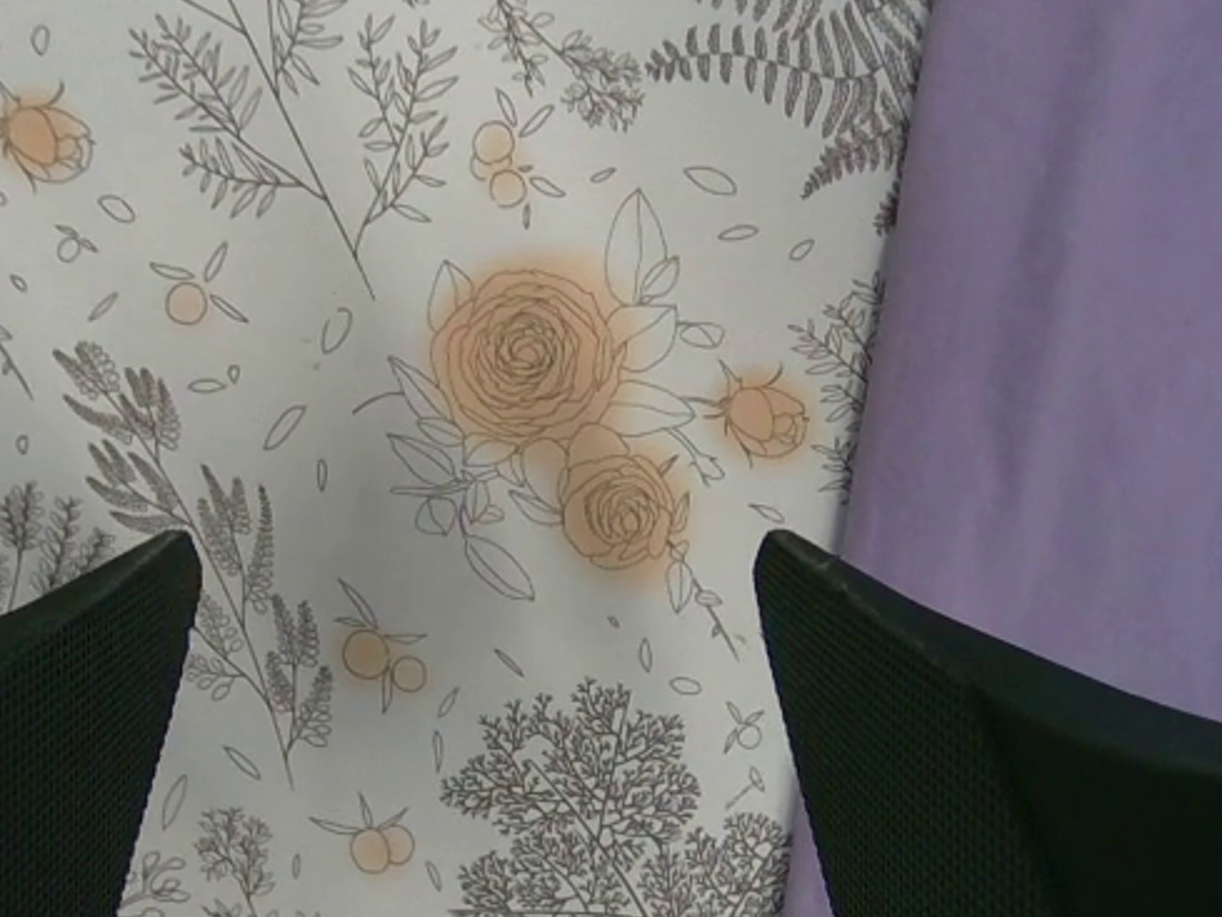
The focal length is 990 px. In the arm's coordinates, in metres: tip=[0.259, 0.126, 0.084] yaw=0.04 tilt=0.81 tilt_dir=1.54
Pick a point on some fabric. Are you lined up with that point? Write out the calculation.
Fabric: at (1068, 490)
Going straight down, the gripper lands at: (457, 487)
Offset right in the picture ≈ 0.139 m
Offset up in the picture ≈ -0.002 m
Picture right, in the arm's axes = (cos(yaw), sin(yaw)) = (cos(0.04), sin(0.04)) = (0.999, 0.040)
Picture up, in the arm's axes = (-sin(yaw), cos(yaw)) = (-0.040, 0.999)
Move = offset right × picture right + offset up × picture up = 0.139 × (0.999, 0.040) + (-0.002) × (-0.040, 0.999) = (0.139, 0.004) m
New position = tip + move = (0.259, 0.126) + (0.139, 0.004) = (0.398, 0.130) m
Length of the move = √(0.139² + 0.004²) = 0.139 m
Lined up (within 0.02 m)? 0.139 ≥ 0.02, so no
